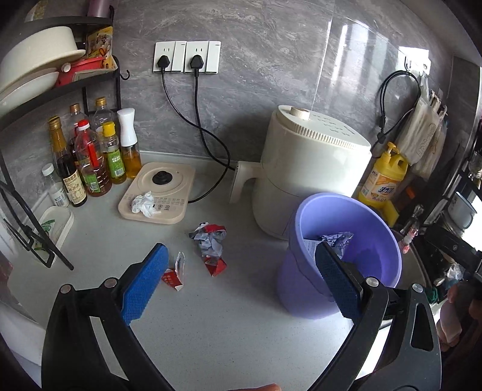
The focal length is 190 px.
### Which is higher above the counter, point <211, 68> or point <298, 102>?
Point <211, 68> is higher.

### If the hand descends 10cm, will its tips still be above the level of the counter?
Yep.

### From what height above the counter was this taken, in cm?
It's 32.5cm up.

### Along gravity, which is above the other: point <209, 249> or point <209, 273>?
Point <209, 249> is higher.

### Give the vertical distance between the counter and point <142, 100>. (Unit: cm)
It's 22.0cm up.

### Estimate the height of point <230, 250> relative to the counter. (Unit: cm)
It's 0.0cm up.

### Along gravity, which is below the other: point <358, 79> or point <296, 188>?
Point <296, 188> is lower.

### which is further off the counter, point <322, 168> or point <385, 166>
It's point <322, 168>.

